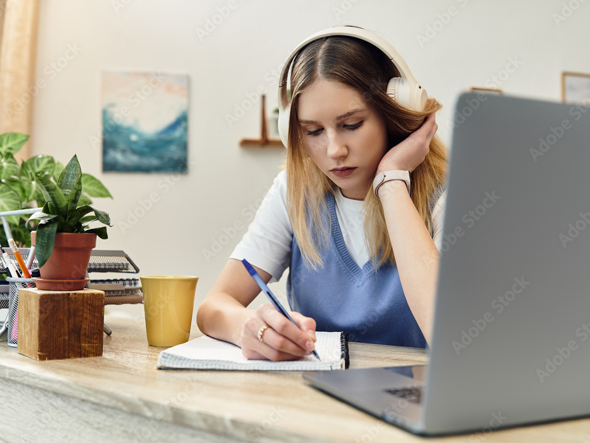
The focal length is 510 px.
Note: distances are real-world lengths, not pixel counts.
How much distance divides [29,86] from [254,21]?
1153mm

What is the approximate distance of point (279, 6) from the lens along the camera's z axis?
2.63 meters

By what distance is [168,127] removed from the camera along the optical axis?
2.57m

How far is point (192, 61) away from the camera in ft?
8.50

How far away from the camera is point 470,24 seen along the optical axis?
108 inches

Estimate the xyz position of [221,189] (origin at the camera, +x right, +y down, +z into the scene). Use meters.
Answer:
(-0.38, -0.16, 2.62)

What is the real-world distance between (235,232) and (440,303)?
2286mm

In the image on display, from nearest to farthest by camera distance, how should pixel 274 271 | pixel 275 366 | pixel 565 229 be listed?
pixel 565 229 < pixel 275 366 < pixel 274 271

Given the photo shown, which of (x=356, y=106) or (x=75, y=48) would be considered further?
(x=75, y=48)

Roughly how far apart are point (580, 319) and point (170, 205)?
7.65 feet

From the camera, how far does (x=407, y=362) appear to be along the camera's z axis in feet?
2.32

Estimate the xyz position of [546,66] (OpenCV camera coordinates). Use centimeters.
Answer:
(140, -86, 279)

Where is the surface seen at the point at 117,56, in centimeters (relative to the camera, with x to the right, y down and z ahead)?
(-89, -83, 255)

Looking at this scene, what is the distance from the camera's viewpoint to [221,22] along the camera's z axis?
103 inches

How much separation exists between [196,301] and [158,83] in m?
1.12

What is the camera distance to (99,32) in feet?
8.34

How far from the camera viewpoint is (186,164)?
2588mm

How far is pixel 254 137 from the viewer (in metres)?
2.63

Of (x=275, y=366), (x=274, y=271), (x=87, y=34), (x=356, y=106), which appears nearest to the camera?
(x=275, y=366)

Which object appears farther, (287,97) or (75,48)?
(75,48)

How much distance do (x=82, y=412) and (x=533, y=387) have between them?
0.45m

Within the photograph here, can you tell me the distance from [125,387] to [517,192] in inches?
16.7

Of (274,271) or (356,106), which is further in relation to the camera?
(274,271)
